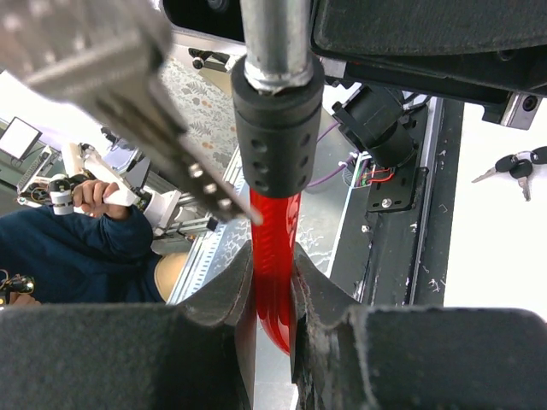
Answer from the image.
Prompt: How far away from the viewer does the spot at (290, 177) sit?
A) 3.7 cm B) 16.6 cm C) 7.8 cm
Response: C) 7.8 cm

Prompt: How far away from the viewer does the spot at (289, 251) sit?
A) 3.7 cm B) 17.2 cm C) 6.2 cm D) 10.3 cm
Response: D) 10.3 cm

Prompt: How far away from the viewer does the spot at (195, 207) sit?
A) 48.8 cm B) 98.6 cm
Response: B) 98.6 cm

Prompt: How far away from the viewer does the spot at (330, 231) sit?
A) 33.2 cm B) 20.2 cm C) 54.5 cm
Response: C) 54.5 cm

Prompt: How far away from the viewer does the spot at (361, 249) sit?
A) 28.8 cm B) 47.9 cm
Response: B) 47.9 cm

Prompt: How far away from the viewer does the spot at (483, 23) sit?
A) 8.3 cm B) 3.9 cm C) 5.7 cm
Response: A) 8.3 cm

